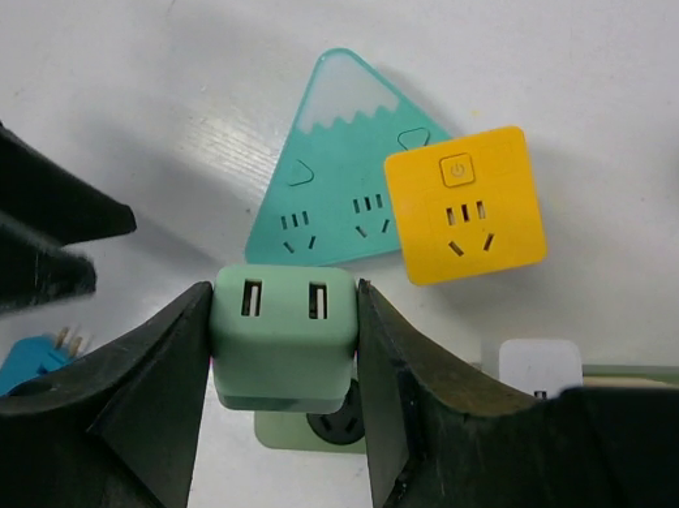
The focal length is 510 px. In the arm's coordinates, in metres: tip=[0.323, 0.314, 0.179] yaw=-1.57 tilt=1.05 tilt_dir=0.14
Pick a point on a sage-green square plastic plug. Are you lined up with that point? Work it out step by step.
Sage-green square plastic plug: at (284, 321)
Where the gripper would land if lowered straight down: (284, 296)
Gap right in the image ≈ 0.004 m
Gap up in the image ≈ -0.007 m
Image right, in the arm's axes = (cos(yaw), sin(yaw)) = (cos(-1.57), sin(-1.57)) = (0.001, -1.000)
Image up, in the arm's axes = (-sin(yaw), cos(yaw)) = (1.000, 0.001)
Move = gap right * image right + gap up * image up = 0.004 * (0.001, -1.000) + (-0.007) * (1.000, 0.001) = (-0.007, -0.004) m
Goal = tip + move = (0.323, 0.314) + (-0.007, -0.004) = (0.316, 0.310) m
Length of the move = sqrt((-0.007)^2 + (-0.004)^2) = 0.008 m
Lined up (within 0.02 m)? 0.008 < 0.02, so yes
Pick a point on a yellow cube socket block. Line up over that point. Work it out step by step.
Yellow cube socket block: at (464, 199)
Where the gripper would land if lowered straight down: (284, 296)
Gap right in the image ≈ 0.057 m
Gap up in the image ≈ 0.043 m
Image right, in the arm's axes = (cos(yaw), sin(yaw)) = (cos(-1.57), sin(-1.57)) = (0.001, -1.000)
Image up, in the arm's axes = (-sin(yaw), cos(yaw)) = (1.000, 0.001)
Move = gap right * image right + gap up * image up = 0.057 * (0.001, -1.000) + 0.043 * (1.000, 0.001) = (0.043, -0.057) m
Goal = tip + move = (0.323, 0.314) + (0.043, -0.057) = (0.366, 0.257) m
Length of the move = sqrt(0.043^2 + (-0.057)^2) = 0.071 m
Already lined up (within 0.02 m)? 0.071 >= 0.02, so no
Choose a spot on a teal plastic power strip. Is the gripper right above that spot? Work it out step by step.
Teal plastic power strip: at (325, 212)
Where the gripper would land if lowered straight down: (284, 296)
Gap right in the image ≈ -0.013 m (measured parallel to the ground, though from here the point appears right of the landing spot)
Gap up in the image ≈ 0.050 m
Image right, in the arm's axes = (cos(yaw), sin(yaw)) = (cos(-1.57), sin(-1.57)) = (0.001, -1.000)
Image up, in the arm's axes = (-sin(yaw), cos(yaw)) = (1.000, 0.001)
Move = gap right * image right + gap up * image up = -0.013 * (0.001, -1.000) + 0.050 * (1.000, 0.001) = (0.050, 0.013) m
Goal = tip + move = (0.323, 0.314) + (0.050, 0.013) = (0.373, 0.327) m
Length of the move = sqrt(0.050^2 + 0.013^2) = 0.052 m
Lined up (within 0.02 m)? 0.052 >= 0.02, so no
